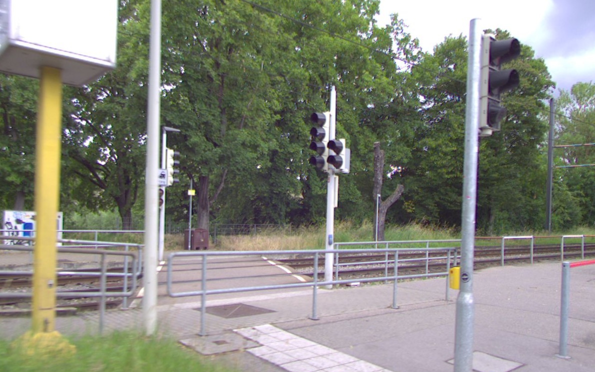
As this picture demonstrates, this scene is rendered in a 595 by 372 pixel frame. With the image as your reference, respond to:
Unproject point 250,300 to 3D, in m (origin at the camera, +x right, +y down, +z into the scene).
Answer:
(-0.78, 1.81, 8.04)

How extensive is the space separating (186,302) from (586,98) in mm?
58858

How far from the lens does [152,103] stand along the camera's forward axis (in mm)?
5318

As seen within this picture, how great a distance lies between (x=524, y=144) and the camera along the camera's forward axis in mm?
37346

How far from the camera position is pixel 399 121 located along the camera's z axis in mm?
33685

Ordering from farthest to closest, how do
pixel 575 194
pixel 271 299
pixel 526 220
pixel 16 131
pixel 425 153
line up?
pixel 575 194 > pixel 526 220 > pixel 425 153 > pixel 16 131 > pixel 271 299

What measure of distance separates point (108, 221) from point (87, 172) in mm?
30929

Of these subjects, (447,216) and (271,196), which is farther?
(447,216)

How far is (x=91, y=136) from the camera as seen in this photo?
30.6 meters

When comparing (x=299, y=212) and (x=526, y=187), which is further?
(x=526, y=187)

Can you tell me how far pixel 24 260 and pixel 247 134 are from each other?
10.7 metres

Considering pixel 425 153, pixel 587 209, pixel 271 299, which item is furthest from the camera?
pixel 587 209

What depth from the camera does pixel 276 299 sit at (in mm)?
8258

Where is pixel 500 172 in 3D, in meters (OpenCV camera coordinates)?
(12.71, -0.76, 32.92)

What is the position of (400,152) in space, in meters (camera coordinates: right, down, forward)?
(6.36, -1.98, 32.21)

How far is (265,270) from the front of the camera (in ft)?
42.9

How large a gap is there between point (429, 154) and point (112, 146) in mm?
19214

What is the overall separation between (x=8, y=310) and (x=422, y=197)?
28784 millimetres

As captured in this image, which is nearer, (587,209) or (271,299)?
(271,299)

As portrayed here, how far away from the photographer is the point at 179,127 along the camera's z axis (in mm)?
18502

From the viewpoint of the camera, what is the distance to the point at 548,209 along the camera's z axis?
45.3 meters

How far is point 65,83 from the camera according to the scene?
3.89m

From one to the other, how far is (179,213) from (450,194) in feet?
108
